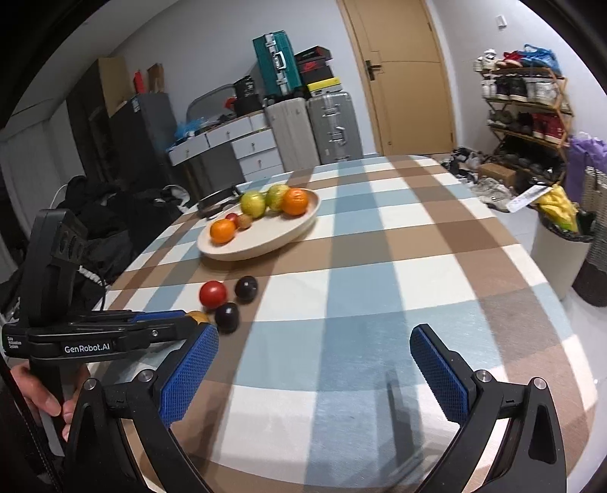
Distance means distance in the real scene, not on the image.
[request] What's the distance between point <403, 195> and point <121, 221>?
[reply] roughly 89.2 centimetres
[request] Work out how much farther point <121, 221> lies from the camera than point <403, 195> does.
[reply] roughly 27.7 centimetres
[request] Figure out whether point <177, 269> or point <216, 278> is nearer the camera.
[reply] point <216, 278>
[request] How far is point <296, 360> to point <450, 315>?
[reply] roughly 12.3 centimetres
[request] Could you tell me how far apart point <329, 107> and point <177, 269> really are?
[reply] roughly 165.5 centimetres
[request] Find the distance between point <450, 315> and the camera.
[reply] roughly 15.6 centimetres
